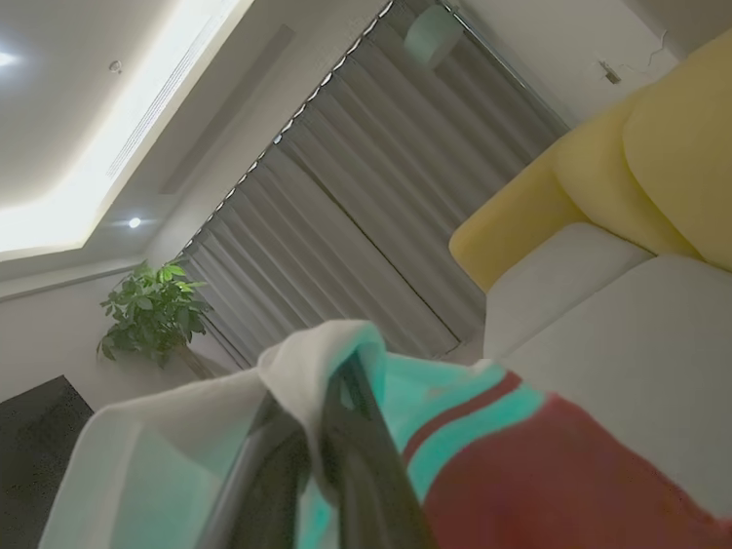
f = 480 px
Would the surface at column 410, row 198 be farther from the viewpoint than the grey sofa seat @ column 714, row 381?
Yes

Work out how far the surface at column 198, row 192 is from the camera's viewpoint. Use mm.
Roughly 3881 mm.

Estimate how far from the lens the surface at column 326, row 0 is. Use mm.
3479 mm or so.

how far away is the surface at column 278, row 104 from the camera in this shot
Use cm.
Maybe 366.0 cm.

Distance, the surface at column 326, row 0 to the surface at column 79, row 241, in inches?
I'd say 93.9 in.

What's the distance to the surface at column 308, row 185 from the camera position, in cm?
I'd estimate 375.0 cm.

